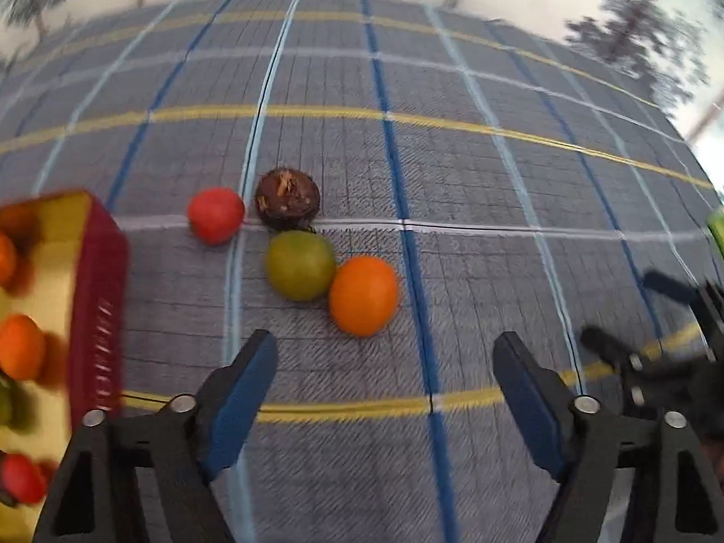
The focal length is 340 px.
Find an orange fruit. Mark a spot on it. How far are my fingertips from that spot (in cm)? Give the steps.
Where the fingertips would meet: pixel (383, 330), depth ~ 13.1 cm
Orange fruit: pixel (362, 299), depth ~ 15.5 cm
Forward = object depth - fingertip depth = 15.5 - 13.1 = 2.4 cm
Right of the fingertips ~ -1.0 cm
Down from the fingertips ~ -0.9 cm
Distance = sqrt(forward**2 + right**2 + down**2) = sqrt(2.4**2 + (-1.0)**2 + (-0.9)**2) = 2.8 cm
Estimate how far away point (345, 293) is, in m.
0.16
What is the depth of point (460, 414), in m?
0.16
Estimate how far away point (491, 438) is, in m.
0.16
